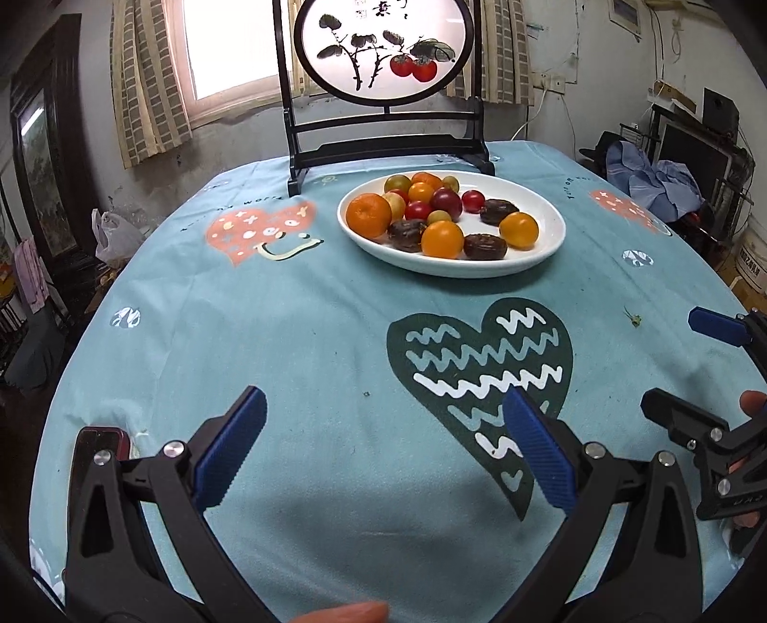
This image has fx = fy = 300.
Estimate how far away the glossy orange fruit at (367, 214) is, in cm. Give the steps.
Real size ≈ 4.4 cm
Edges: (349, 205), (389, 225)
Size in the image = √((389 − 349)² + (225 − 205)²) = 45 px
Depth = focal length × real size ÷ size in the image = 300 × 4.4 ÷ 45 = 29.3 cm
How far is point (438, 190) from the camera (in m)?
0.314
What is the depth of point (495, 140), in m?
1.017
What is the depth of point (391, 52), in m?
0.361
